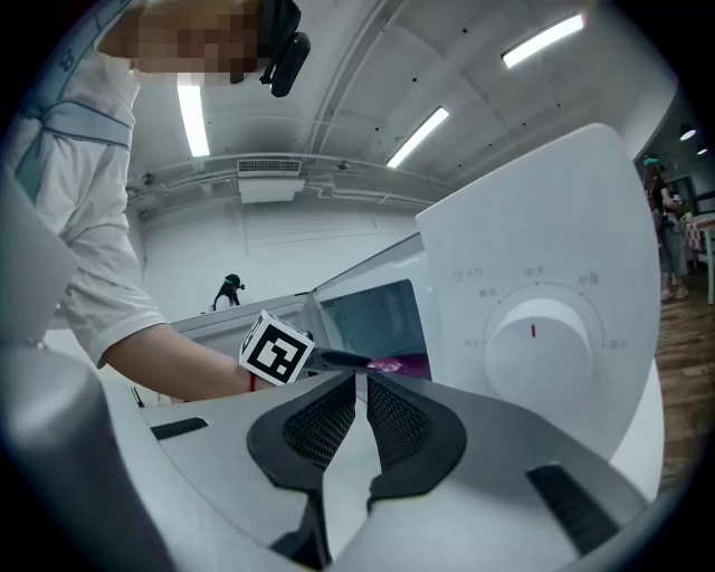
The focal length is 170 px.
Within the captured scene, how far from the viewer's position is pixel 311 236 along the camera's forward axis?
2.869m

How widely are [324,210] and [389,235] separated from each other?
150.0 cm

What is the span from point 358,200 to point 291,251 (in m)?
1.855

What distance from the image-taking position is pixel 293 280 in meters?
2.644

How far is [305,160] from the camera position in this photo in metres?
2.396

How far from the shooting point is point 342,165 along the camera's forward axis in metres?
2.132

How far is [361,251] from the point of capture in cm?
327.4

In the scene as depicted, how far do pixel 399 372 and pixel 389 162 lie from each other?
295.4 cm

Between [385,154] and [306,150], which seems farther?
[385,154]

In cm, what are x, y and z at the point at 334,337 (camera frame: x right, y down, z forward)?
(-5.6, 11.9, 38.5)

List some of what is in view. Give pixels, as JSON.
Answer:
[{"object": "big round knob", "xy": [542, 336]}]

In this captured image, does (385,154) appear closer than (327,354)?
No

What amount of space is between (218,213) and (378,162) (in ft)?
10.581

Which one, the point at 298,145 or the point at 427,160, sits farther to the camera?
the point at 427,160

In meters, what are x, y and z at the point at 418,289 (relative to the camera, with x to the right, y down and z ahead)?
(0.048, 0.002, 0.132)

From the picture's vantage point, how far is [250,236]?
2.413 metres

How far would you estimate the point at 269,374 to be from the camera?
0.170 m

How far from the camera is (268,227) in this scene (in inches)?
100.55
